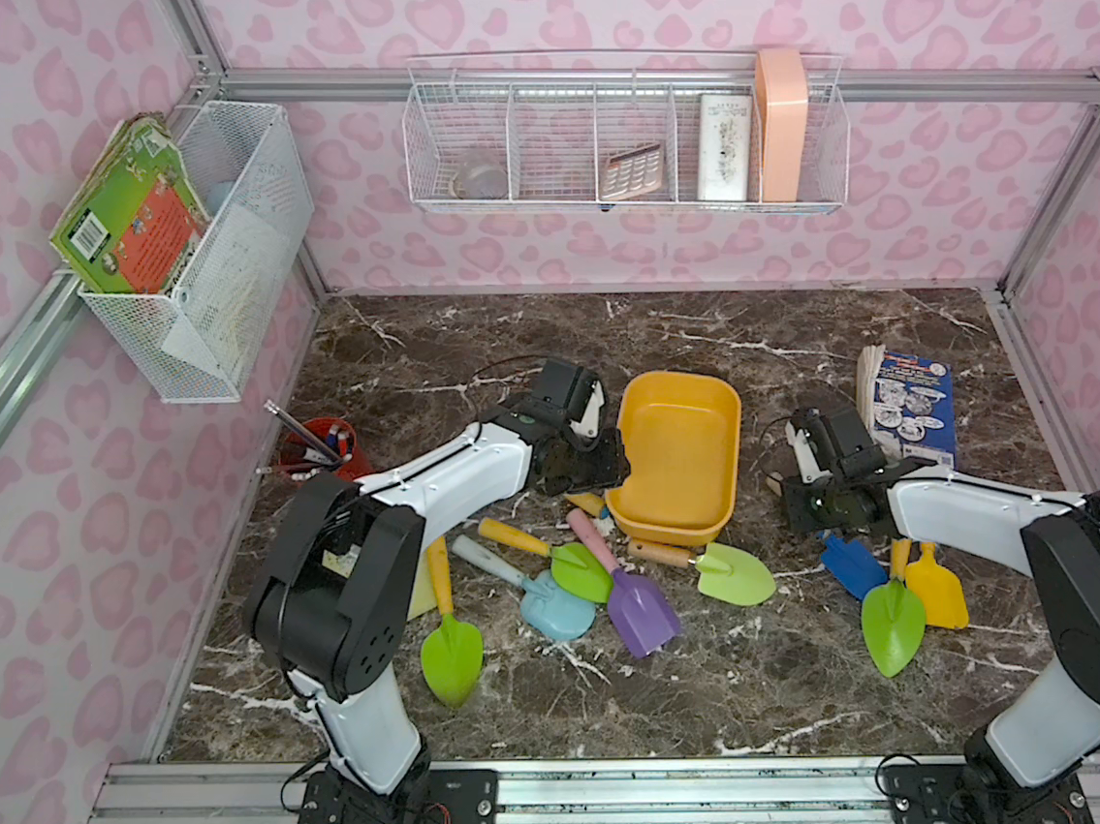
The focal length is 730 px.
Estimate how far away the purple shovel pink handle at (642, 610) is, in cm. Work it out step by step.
Actual span ≈ 9.5 cm
Endpoints: (623, 573), (660, 648)
Span in pixels = √((660 - 623)² + (648 - 573)²) = 84 px
Depth = focal length × actual span / span in pixels = 730 × 9.5 / 84 = 82.6 cm
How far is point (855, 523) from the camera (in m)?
0.730
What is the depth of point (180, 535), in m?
0.916
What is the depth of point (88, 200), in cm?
67.1
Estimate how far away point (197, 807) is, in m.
0.768
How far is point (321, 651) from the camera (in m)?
0.474
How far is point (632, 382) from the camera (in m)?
1.023
